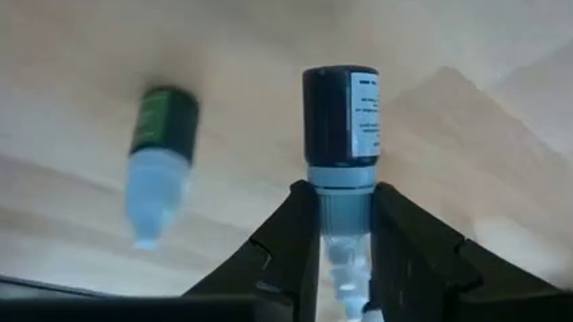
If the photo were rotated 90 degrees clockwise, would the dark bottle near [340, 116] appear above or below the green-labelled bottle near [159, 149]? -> Below
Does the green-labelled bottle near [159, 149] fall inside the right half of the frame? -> No
